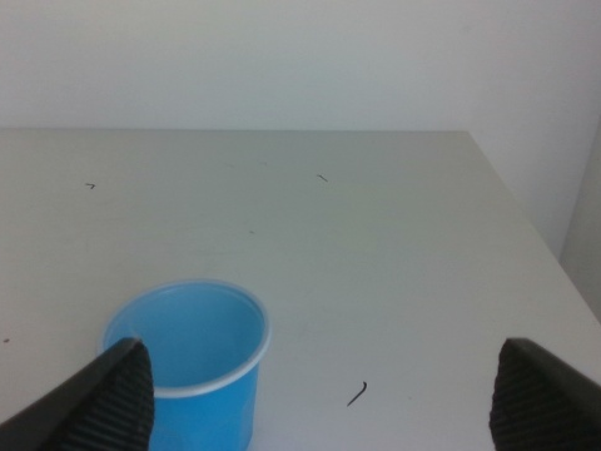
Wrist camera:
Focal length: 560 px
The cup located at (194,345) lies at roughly twenty-eight centimetres from the camera.
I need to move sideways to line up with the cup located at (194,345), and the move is six centimetres to the left.
